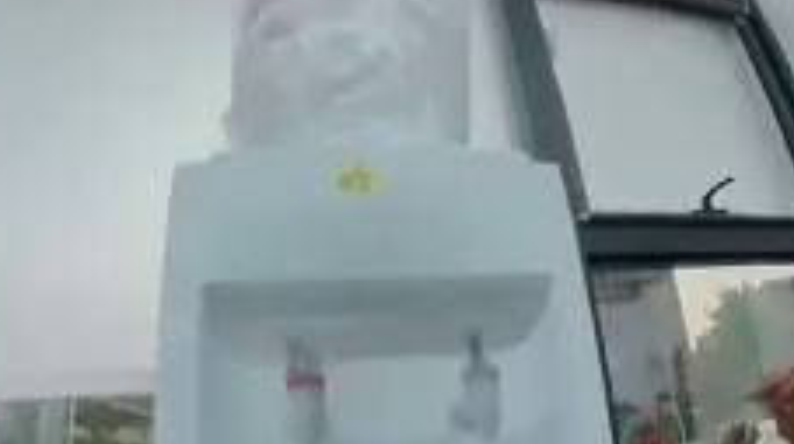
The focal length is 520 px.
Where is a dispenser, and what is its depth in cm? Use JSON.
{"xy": [348, 347], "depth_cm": 36.3}
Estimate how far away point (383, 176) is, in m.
0.373
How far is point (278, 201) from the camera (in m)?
0.355
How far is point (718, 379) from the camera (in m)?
1.171
